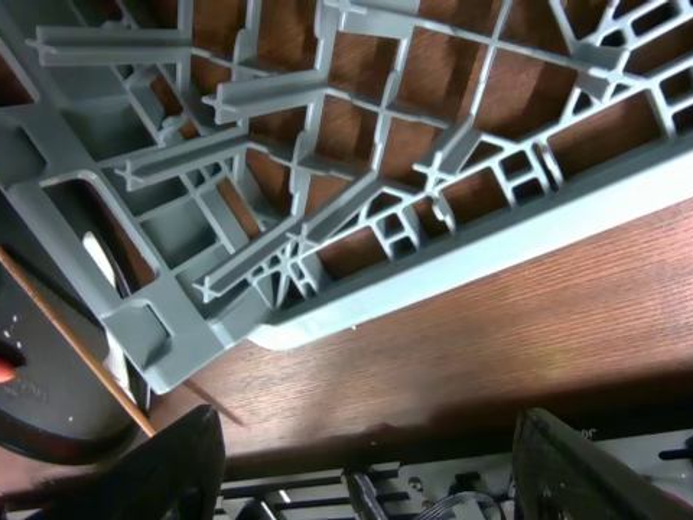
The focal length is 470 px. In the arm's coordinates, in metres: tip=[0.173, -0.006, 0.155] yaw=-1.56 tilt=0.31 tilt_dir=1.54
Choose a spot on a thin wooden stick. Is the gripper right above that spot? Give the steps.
Thin wooden stick: at (6, 260)
Going straight down, the gripper lands at: (469, 205)
Error right in the image: about -0.353 m
Error up in the image: about -0.079 m
Image right, in the arm's axes = (cos(yaw), sin(yaw)) = (cos(-1.56), sin(-1.56)) = (0.011, -1.000)
Image up, in the arm's axes = (-sin(yaw), cos(yaw)) = (1.000, 0.011)
Move = error right * image right + error up * image up = -0.353 * (0.011, -1.000) + (-0.079) * (1.000, 0.011) = (-0.083, 0.352) m
New position = tip + move = (0.173, -0.006) + (-0.083, 0.352) = (0.090, 0.346) m
Distance to move = sqrt((-0.083)^2 + 0.352^2) = 0.362 m
Lined up (within 0.02 m)? 0.362 >= 0.02, so no
